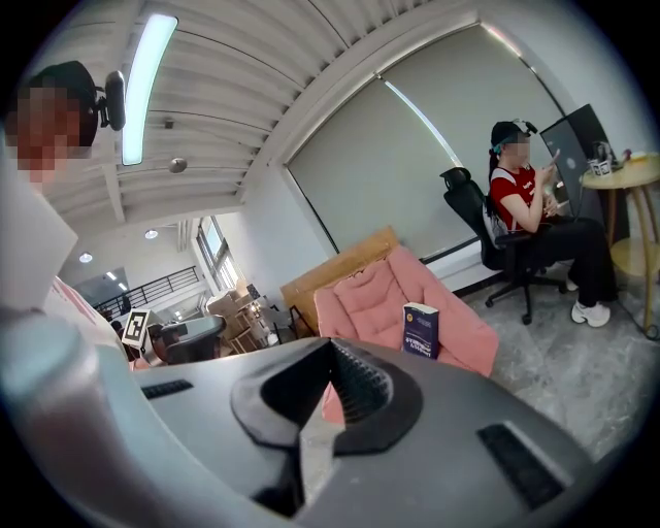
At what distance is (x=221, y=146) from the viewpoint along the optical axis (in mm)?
1466

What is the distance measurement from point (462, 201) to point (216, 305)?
336.6 cm

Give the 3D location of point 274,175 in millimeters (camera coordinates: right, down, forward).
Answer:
(-784, -1254, 2041)

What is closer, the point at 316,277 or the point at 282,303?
the point at 316,277

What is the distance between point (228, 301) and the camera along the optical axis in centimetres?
238.7

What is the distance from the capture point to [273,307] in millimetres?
2218

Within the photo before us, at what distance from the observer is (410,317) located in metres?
0.647

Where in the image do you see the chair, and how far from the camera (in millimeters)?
(371, 299), 842 millimeters

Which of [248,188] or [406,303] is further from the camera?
[248,188]

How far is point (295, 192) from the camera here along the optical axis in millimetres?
2028

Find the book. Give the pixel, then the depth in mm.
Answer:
(420,330), 585 mm

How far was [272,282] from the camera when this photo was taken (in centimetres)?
274.2

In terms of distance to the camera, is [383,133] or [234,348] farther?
[234,348]

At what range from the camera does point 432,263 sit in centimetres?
144.8

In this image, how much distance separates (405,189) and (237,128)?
2.063 metres

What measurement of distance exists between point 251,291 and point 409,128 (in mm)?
3139

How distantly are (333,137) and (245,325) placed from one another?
3119mm

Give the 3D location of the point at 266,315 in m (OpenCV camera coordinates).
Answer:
(-0.812, 0.700, 1.903)

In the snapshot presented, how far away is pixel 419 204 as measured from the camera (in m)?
1.386
